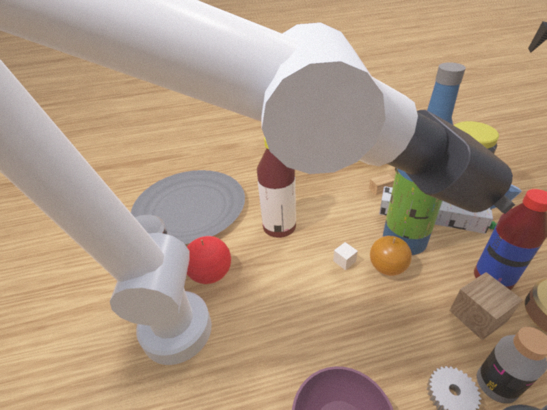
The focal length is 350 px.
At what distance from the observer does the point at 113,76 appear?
4.350 feet

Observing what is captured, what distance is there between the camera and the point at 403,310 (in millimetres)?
509

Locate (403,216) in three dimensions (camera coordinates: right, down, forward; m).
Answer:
(0.203, 0.019, 0.541)

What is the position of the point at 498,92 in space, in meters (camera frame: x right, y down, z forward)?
(0.671, -0.336, 1.036)

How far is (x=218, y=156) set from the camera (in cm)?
85.5

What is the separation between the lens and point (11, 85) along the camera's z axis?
0.870ft

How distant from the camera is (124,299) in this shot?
379 millimetres

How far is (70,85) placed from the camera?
1286mm

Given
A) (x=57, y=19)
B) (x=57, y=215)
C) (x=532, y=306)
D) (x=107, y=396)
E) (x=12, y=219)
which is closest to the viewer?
(x=57, y=19)

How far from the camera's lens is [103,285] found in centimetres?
57.5

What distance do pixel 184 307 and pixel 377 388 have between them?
0.252 meters

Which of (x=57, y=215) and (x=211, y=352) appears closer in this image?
(x=57, y=215)

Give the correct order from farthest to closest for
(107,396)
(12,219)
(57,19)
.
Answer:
1. (12,219)
2. (107,396)
3. (57,19)

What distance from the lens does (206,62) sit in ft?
0.676

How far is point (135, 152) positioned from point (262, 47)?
0.768m

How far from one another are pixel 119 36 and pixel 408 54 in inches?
53.90

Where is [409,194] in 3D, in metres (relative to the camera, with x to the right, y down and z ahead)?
(0.201, -0.016, 0.511)

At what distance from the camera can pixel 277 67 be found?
210mm

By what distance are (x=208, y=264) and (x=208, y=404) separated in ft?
0.599

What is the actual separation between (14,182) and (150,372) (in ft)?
0.983

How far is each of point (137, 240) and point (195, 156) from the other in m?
0.525

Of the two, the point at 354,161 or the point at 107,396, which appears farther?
the point at 107,396

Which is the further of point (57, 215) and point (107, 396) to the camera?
point (107, 396)
